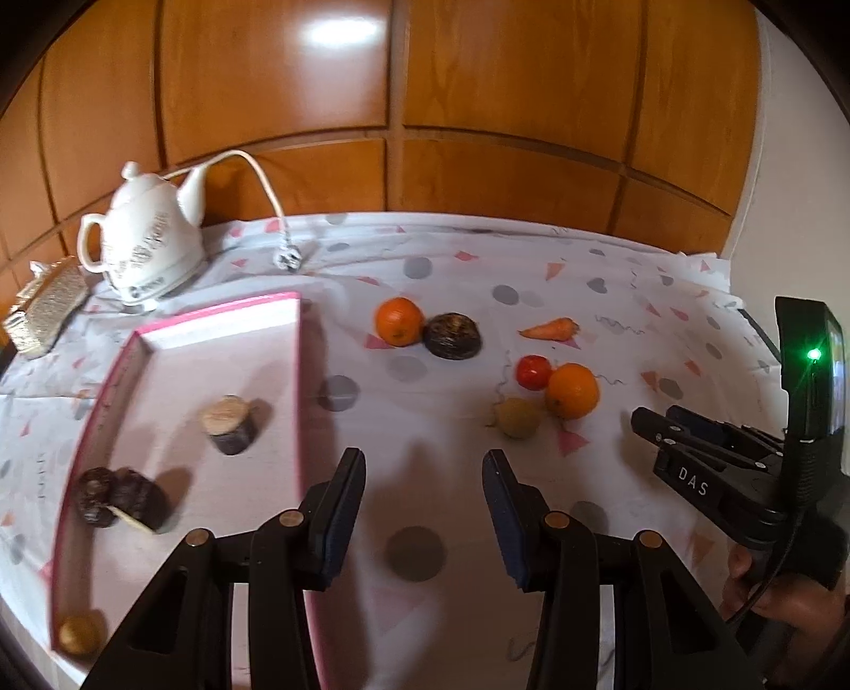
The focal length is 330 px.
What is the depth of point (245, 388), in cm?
21.7
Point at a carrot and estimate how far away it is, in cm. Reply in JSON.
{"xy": [562, 329], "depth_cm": 28.2}
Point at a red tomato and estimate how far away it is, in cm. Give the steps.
Location: (532, 370)
Endpoints: (526, 388), (539, 355)
Apparent size = sqrt((539 - 526)**2 + (388 - 355)**2) = 35 px
Physical size ~ 2.7 cm
Depth = focal length * physical size / apparent size = 330 * 2.7 / 35 = 25.5 cm
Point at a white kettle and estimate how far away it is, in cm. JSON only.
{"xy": [152, 267], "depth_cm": 28.0}
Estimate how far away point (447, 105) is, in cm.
33.7
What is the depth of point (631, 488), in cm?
17.7
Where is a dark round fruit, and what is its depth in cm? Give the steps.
Location: (450, 336)
Endpoints: (423, 336), (480, 336)
Apparent size = 480 - 423 = 57 px
Physical size ~ 4.6 cm
Depth = focal length * physical size / apparent size = 330 * 4.6 / 57 = 26.6 cm
